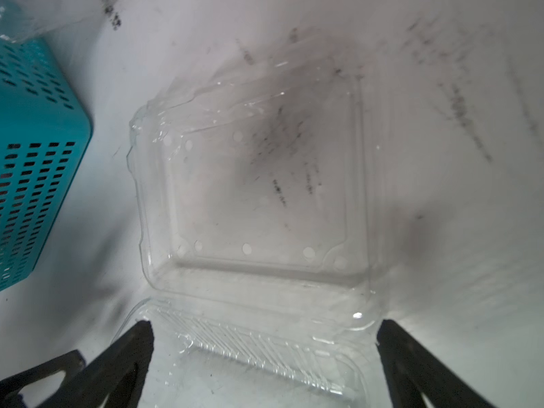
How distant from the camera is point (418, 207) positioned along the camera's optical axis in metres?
0.115

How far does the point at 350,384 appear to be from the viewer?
0.454 feet

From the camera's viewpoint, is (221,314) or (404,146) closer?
(404,146)

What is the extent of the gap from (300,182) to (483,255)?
0.299 ft

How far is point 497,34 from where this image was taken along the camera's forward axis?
0.097 m

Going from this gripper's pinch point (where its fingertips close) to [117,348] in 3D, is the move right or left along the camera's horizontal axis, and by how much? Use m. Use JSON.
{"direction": "left", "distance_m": 0.049}

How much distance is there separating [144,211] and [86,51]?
166 millimetres

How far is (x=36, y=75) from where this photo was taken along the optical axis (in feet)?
0.650

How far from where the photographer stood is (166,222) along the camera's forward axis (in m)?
0.195

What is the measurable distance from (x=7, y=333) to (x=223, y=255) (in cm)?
54.2

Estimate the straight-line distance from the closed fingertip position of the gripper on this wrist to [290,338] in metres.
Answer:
0.068

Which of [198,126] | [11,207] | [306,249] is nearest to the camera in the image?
[306,249]

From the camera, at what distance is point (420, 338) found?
4.70 inches

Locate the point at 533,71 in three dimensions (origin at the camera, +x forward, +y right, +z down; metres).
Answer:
(0.094, 0.104, -0.050)

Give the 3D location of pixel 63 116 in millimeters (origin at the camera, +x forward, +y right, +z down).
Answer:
(199, -188, -73)

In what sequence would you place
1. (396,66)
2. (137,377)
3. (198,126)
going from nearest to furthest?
(137,377) < (396,66) < (198,126)

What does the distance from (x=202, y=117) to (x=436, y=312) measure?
0.180m

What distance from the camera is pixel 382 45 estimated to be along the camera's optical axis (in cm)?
11.5

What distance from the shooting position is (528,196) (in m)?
0.098

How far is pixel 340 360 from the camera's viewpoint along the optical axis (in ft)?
0.457

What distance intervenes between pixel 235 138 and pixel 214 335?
5.68 inches

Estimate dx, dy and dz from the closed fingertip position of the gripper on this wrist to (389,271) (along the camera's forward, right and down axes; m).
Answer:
(0.027, 0.064, -0.017)

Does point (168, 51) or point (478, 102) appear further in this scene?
point (168, 51)

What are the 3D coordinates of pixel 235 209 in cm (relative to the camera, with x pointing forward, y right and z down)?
(16.2, -2.6, 0.4)

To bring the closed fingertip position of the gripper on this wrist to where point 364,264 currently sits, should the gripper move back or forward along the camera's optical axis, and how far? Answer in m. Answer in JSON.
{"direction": "forward", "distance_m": 0.033}

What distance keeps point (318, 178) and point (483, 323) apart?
0.099 m

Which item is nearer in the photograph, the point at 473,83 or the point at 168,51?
the point at 473,83
